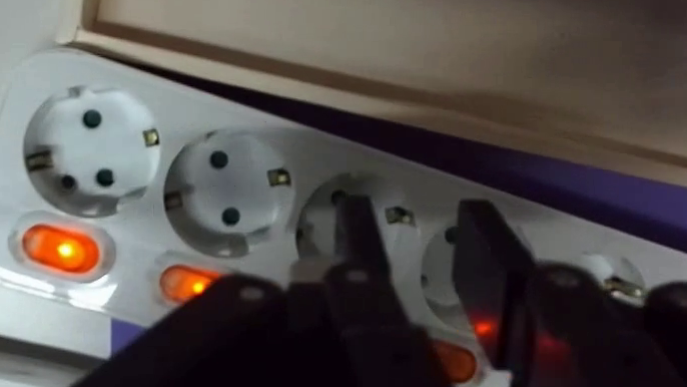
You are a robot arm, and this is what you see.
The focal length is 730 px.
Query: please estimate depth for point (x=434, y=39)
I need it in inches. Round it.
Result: 10
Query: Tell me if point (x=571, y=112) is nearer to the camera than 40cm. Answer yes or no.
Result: Yes.
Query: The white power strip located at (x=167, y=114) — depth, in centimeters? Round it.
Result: 21
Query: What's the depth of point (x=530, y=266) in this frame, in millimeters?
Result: 139
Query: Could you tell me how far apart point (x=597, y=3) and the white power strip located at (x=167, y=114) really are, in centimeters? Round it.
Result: 16
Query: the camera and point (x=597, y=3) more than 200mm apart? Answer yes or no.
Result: Yes.
